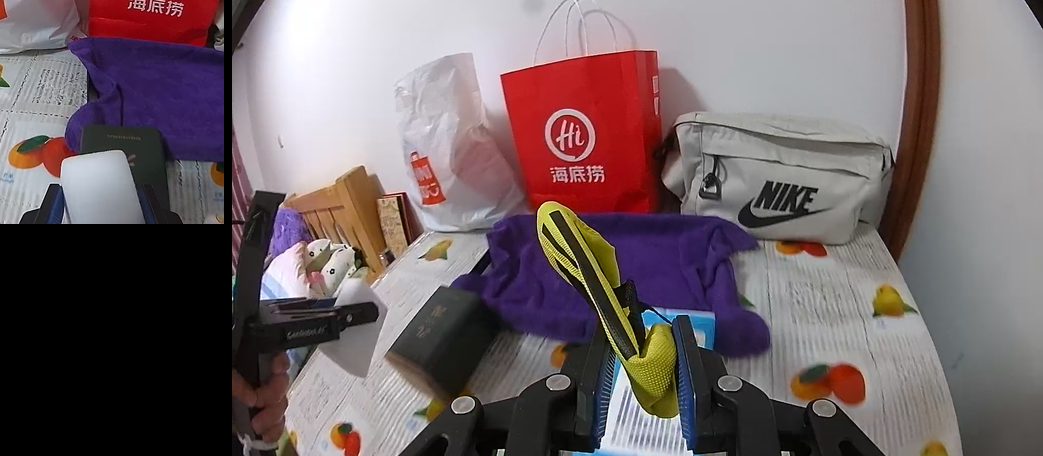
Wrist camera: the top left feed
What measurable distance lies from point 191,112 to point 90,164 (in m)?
0.262

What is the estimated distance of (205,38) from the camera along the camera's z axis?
42.8 cm

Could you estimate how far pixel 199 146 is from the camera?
0.865ft

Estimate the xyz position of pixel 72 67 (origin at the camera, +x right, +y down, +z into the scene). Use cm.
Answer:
(-6.4, -7.3, 38.5)

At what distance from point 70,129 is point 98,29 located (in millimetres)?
240

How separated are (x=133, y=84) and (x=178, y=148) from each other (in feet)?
0.442

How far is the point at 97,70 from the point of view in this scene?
12.80 inches

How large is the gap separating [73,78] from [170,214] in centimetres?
30.3

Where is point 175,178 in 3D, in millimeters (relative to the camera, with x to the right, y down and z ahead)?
(74, 77, 268)

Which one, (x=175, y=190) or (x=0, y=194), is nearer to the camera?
(x=0, y=194)

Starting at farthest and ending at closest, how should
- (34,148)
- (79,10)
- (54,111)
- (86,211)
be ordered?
(79,10), (54,111), (34,148), (86,211)

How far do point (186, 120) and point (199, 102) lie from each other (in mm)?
51

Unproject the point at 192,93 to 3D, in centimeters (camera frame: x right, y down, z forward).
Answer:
(12.9, -3.1, 37.0)

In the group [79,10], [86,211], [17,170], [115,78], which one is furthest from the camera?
[79,10]

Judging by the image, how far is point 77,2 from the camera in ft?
1.410

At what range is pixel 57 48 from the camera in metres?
0.404

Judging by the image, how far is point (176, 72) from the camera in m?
0.402

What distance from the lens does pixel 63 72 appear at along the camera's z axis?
1.222ft

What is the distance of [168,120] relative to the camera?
32.0 centimetres

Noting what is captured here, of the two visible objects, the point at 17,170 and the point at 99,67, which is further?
the point at 99,67

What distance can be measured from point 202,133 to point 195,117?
31mm

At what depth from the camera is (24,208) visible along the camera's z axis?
0.220 meters

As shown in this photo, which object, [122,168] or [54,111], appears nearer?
[122,168]
